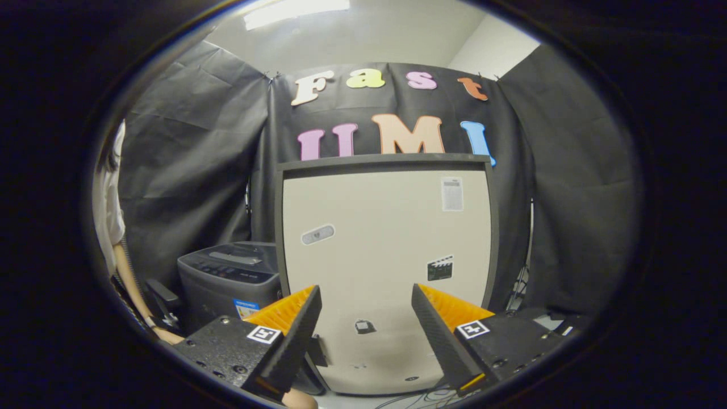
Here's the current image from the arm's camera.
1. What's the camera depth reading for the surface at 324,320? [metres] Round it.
0.21 m
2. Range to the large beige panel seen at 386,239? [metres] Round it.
0.21 m
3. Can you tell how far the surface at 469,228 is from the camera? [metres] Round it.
0.21 m
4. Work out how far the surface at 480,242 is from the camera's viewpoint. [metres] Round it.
0.21 m
